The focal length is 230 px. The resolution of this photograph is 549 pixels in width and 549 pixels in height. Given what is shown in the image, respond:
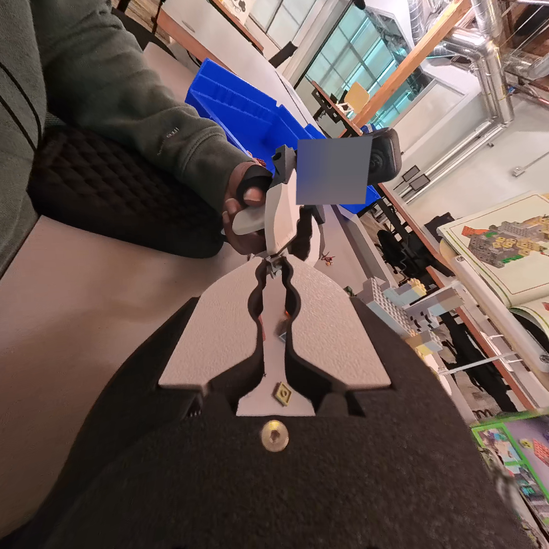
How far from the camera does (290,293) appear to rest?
10.2 centimetres

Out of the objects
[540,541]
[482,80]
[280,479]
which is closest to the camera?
[280,479]

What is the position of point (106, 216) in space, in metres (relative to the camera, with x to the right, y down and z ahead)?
(-0.144, -0.049, 0.197)

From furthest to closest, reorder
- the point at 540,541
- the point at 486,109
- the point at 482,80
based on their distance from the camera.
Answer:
the point at 486,109
the point at 482,80
the point at 540,541

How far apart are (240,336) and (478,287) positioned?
1.615 feet

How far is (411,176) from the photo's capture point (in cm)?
477.2

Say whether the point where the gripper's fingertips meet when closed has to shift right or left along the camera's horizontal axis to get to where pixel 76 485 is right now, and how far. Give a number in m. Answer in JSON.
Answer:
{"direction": "left", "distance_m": 0.039}

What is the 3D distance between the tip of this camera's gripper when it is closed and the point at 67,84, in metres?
0.27

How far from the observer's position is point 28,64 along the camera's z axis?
14.3cm

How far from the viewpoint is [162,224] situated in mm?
227

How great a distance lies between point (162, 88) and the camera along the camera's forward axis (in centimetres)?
24.6

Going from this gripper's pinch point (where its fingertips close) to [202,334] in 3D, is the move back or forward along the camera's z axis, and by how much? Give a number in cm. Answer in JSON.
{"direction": "back", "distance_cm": 6.6}

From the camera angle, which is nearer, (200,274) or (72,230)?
(72,230)

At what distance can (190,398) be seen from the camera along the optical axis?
0.198ft

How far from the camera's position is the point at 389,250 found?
7.636 ft

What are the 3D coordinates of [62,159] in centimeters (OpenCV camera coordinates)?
(-18.2, -9.9, 19.8)

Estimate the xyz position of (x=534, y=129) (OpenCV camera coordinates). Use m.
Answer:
(4.179, -2.330, 3.705)

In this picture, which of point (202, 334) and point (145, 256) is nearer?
point (202, 334)

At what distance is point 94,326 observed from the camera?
162 mm

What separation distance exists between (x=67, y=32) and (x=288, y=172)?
233mm

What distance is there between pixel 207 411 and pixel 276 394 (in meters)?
0.18

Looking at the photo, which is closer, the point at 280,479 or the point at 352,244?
the point at 280,479

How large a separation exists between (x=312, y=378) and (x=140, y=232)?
21.0 centimetres

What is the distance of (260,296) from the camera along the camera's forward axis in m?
0.10

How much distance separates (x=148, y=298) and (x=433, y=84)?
21.775ft

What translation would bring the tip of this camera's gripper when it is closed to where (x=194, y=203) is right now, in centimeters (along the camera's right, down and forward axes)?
(-9.7, -7.7, 13.3)

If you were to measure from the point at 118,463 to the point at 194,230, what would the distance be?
0.23 metres
